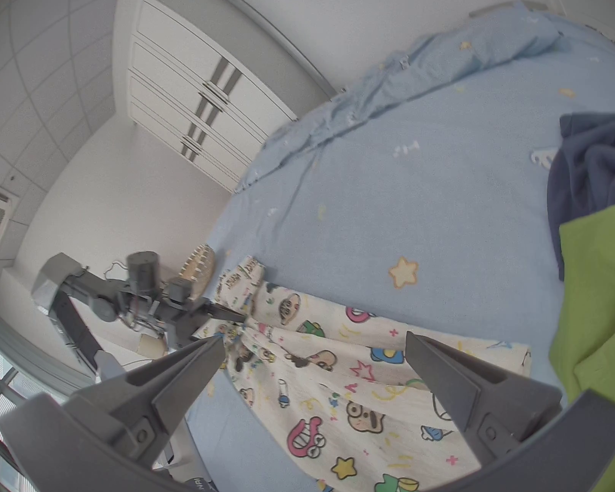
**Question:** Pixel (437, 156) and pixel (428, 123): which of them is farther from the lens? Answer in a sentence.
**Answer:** I think pixel (428, 123).

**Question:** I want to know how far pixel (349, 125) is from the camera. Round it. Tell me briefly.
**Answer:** Depth: 20 inches.

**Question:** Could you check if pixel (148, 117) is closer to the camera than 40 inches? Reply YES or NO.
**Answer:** NO.

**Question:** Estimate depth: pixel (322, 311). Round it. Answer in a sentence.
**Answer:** Its depth is about 10 inches.

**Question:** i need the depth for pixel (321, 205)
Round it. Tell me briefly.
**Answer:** Approximately 16 inches.

